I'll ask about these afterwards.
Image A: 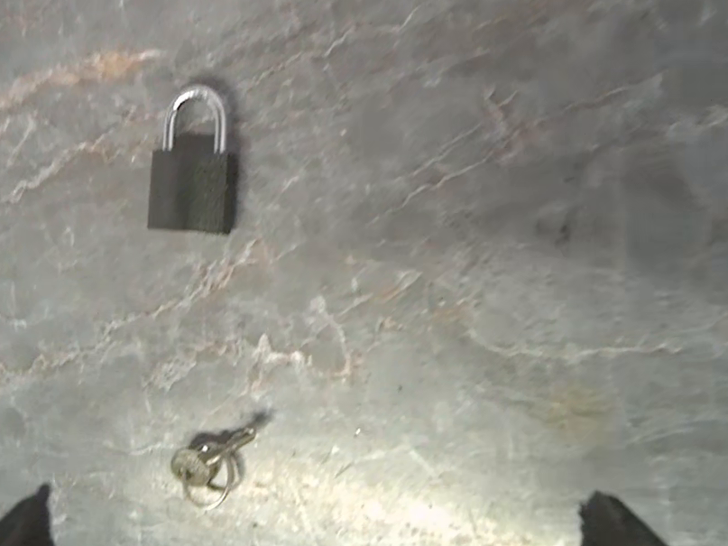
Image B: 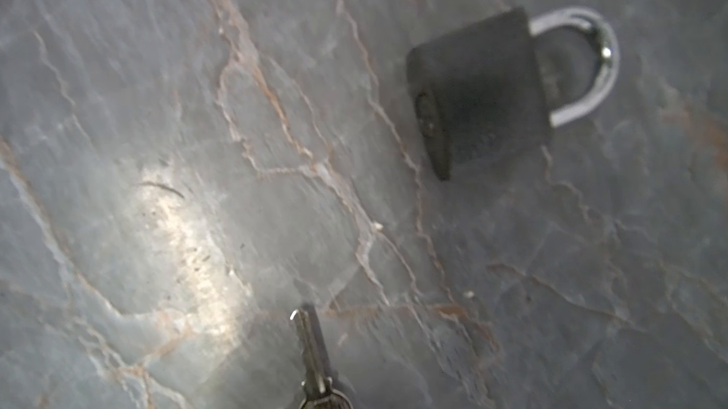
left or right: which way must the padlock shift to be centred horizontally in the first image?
right
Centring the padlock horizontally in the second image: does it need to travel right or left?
left
